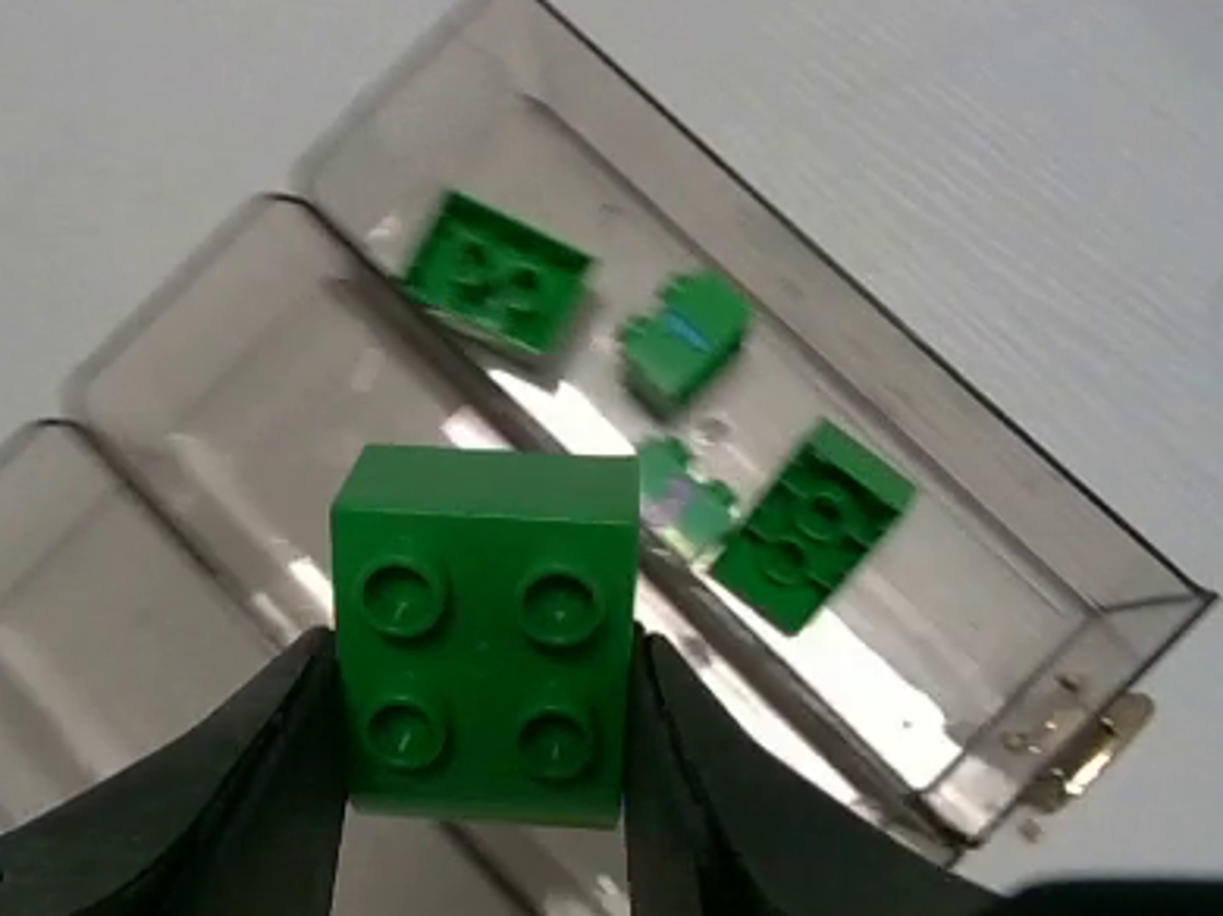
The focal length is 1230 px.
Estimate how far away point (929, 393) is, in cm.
33.9
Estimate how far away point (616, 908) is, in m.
0.334
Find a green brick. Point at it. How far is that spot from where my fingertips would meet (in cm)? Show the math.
Where the fingertips would meet: pixel (488, 660), depth ≈ 14.9 cm
Green brick: pixel (484, 575), depth ≈ 13.1 cm
Ahead = object depth - fingertip depth = 13.1 - 14.9 = -1.8 cm
Right of the fingertips ≈ 0.0 cm
Down from the fingertips ≈ -1.1 cm
Total distance = √(ahead² + right² + down²) = √((-1.8)² + 0.0² + (-1.1)²) = 2.1 cm
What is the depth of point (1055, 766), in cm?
28.8
